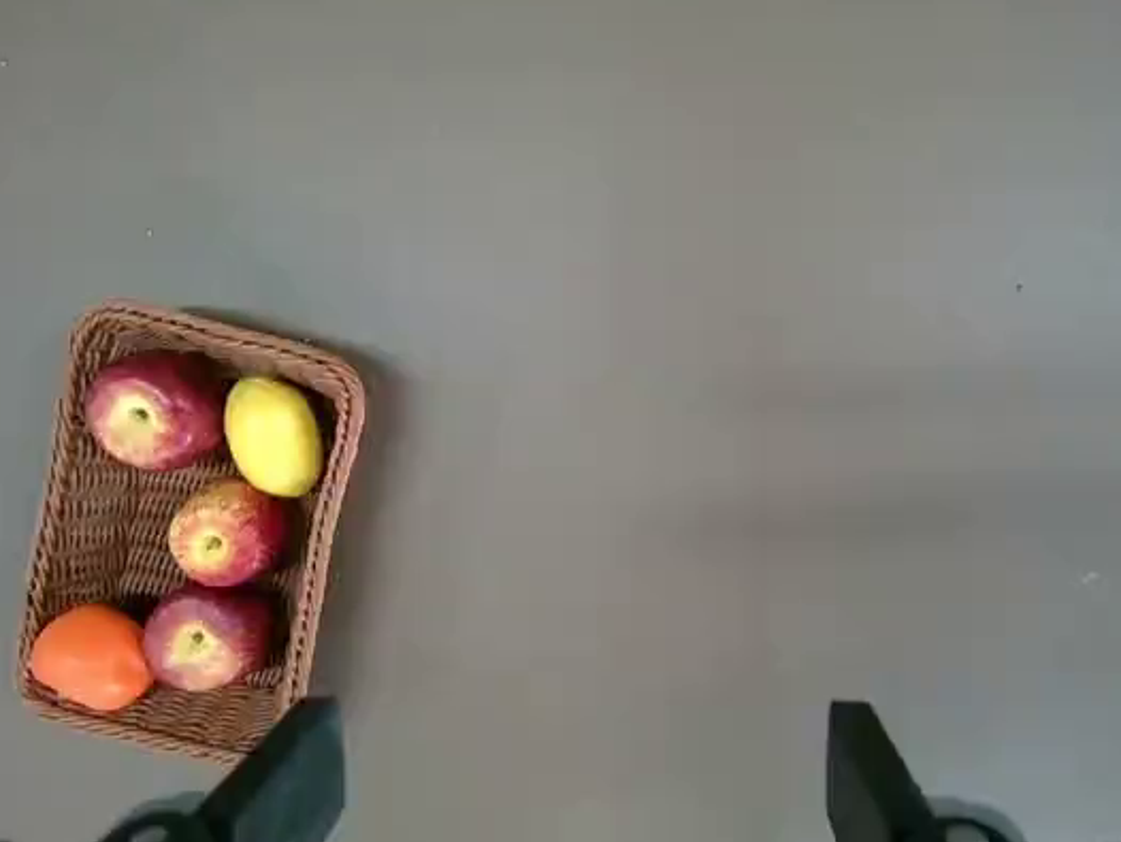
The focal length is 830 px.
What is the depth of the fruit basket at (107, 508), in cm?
58.3
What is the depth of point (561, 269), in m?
0.590
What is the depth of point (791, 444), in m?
0.607
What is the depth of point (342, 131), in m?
0.576
